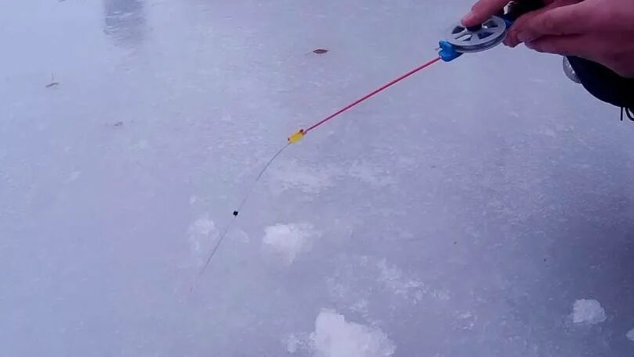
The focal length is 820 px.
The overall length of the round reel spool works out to 5.6 centimeters.
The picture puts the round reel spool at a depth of 76.8 centimeters.
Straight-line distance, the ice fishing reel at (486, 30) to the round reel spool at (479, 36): 0.8 centimeters.
